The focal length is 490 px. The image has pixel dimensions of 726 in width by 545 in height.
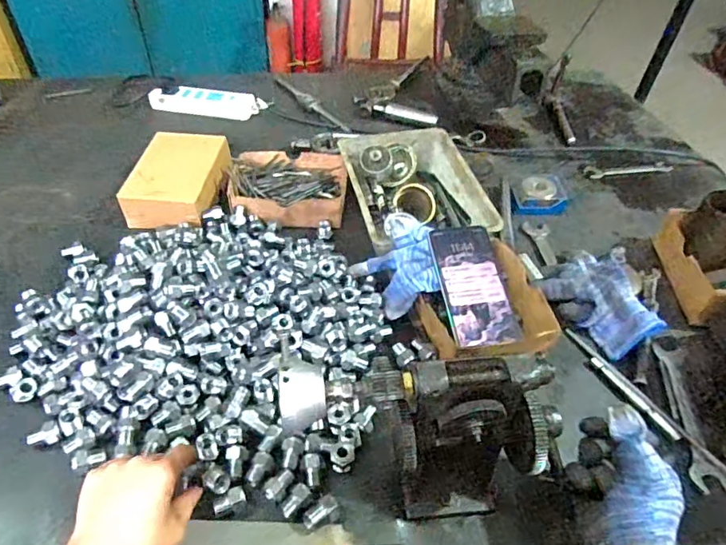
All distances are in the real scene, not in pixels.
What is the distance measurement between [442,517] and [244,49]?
7.637ft

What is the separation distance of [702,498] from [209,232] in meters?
0.625

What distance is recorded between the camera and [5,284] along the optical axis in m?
0.626

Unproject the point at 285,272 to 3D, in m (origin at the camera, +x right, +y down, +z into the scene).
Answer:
(-0.093, 0.000, 0.582)

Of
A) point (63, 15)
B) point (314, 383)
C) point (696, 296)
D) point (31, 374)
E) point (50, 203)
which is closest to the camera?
point (314, 383)

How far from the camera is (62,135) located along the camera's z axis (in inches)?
34.26

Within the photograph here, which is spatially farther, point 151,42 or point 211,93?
point 151,42

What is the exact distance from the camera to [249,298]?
0.564 meters

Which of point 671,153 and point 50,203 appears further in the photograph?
point 671,153

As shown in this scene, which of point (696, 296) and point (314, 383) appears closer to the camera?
point (314, 383)

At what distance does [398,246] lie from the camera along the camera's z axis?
0.608 metres

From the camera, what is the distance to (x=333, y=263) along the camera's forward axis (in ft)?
2.061

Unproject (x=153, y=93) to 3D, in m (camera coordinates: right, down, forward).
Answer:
(-0.410, -0.350, 0.935)

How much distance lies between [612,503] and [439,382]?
17.1 cm

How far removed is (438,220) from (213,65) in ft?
6.526

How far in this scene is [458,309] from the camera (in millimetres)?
574

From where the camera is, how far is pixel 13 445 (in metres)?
0.467

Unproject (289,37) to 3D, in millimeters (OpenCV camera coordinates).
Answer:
(-339, -1078, 2238)

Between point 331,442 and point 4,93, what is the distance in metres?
1.006

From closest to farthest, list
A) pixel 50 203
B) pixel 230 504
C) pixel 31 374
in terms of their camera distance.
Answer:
pixel 230 504, pixel 31 374, pixel 50 203

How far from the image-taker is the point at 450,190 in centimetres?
76.0

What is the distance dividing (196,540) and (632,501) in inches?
14.12

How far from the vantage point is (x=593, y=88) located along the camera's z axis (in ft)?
3.498
